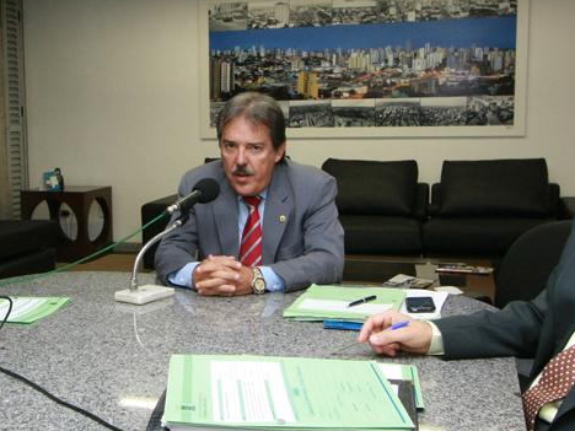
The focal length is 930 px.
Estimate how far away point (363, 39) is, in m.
5.12
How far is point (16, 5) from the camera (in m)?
5.86
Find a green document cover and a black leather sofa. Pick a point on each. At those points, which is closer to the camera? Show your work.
Green document cover: at (281, 394), depth ≈ 119.7 cm
Black leather sofa: at (429, 209), depth ≈ 486.0 cm
Depths: 119.7 < 486.0
Closer: green document cover
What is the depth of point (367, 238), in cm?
454.2
